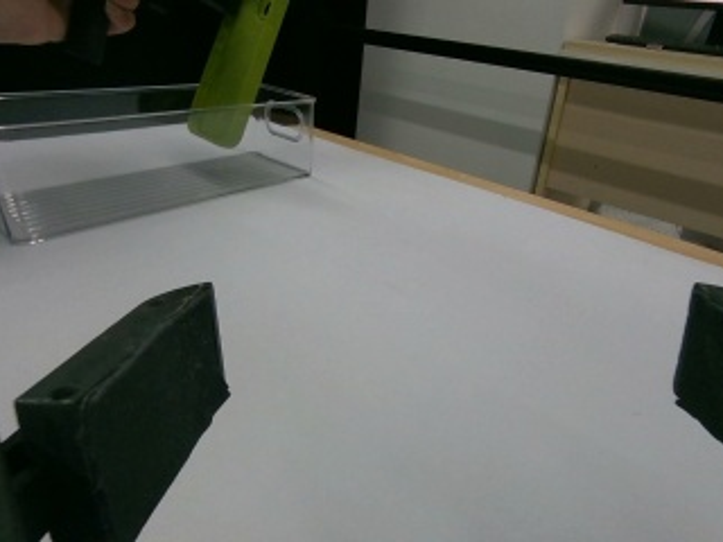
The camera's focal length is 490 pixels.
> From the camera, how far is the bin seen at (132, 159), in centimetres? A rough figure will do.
36 cm.
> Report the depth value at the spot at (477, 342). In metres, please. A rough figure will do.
0.26 m.
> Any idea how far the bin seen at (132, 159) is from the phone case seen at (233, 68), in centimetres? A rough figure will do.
13 cm.
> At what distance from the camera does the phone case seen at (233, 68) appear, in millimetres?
426 mm.
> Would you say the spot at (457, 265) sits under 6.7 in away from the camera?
No.
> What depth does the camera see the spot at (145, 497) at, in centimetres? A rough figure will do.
7 cm.
